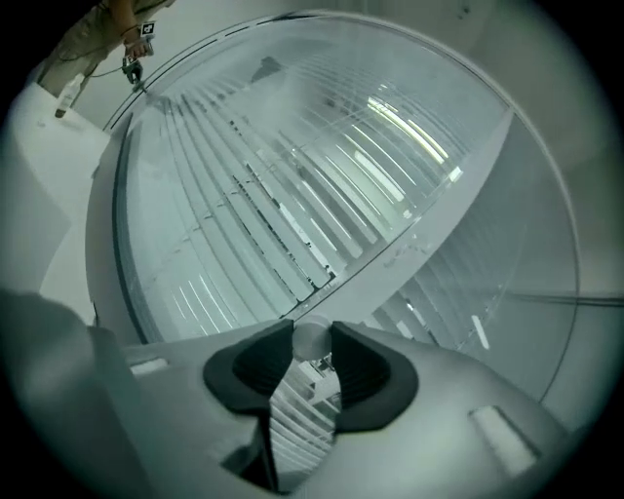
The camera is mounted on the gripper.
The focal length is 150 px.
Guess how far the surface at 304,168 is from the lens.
15.3 cm

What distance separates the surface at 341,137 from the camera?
15.5 cm

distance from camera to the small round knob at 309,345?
10.0 cm

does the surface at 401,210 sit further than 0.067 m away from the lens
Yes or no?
yes

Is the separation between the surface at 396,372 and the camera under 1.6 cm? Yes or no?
no

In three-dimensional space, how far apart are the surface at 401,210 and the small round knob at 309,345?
15.5 cm

